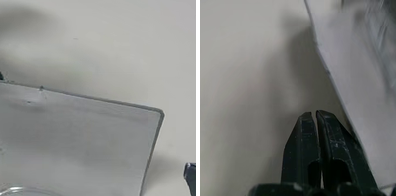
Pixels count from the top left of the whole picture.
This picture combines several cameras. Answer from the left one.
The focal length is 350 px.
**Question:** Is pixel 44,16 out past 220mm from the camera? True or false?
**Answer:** True.

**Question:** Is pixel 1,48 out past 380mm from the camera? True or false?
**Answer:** False.

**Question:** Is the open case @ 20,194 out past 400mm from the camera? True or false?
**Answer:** False.

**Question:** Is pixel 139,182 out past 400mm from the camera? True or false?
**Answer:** False.

